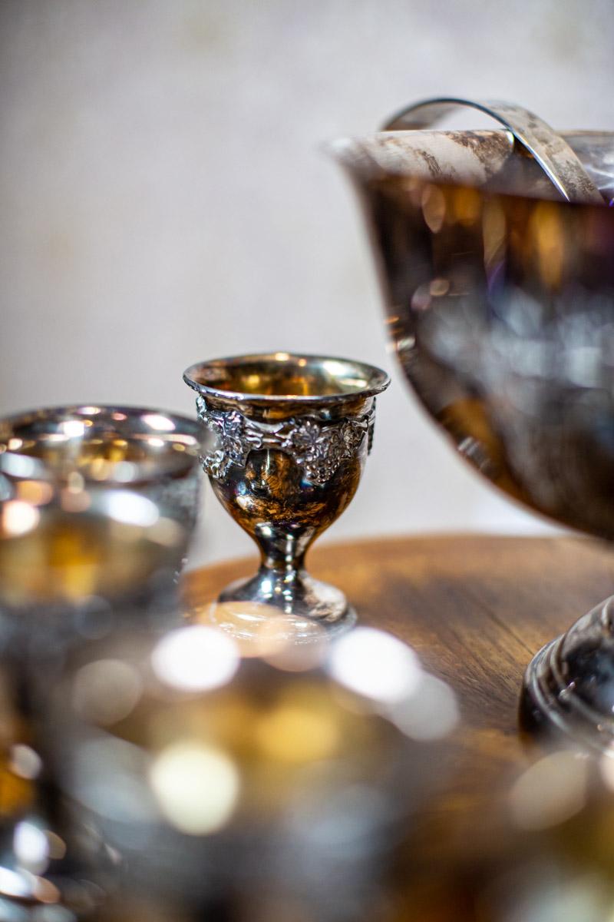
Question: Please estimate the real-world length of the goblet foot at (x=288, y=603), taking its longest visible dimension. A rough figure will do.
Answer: 0.05 meters

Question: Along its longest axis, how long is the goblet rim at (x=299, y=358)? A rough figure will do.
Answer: 0.07 meters

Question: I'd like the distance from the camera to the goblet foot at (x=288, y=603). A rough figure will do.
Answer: 0.53 meters

